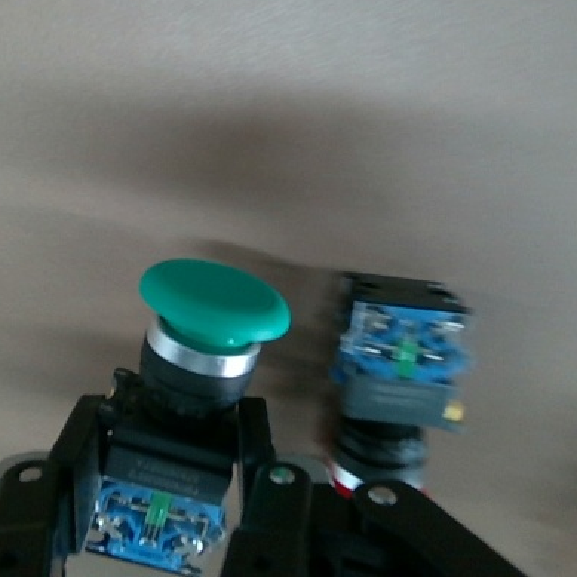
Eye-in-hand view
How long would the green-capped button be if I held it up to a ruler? Roughly 3.7 cm
